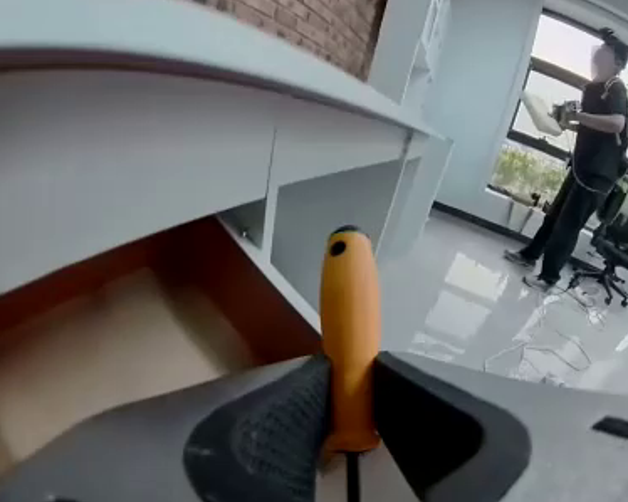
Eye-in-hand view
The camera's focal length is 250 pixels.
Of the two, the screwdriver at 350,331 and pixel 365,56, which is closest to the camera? the screwdriver at 350,331
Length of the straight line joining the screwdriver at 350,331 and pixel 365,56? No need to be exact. 176cm
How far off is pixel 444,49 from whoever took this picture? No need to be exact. 188cm
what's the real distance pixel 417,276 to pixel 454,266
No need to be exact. 40cm
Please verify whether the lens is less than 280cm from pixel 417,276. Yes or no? yes
